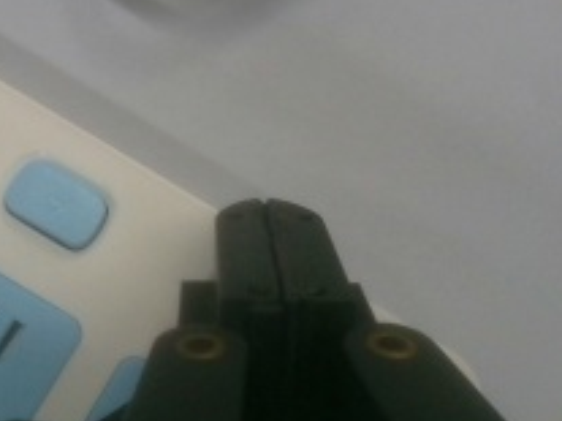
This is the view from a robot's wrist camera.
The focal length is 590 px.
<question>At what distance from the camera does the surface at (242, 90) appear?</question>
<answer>about 15.3 cm</answer>
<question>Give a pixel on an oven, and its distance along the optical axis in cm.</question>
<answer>I can't find the oven in this picture.</answer>
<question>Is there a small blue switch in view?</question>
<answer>yes</answer>
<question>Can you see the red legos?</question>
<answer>no</answer>
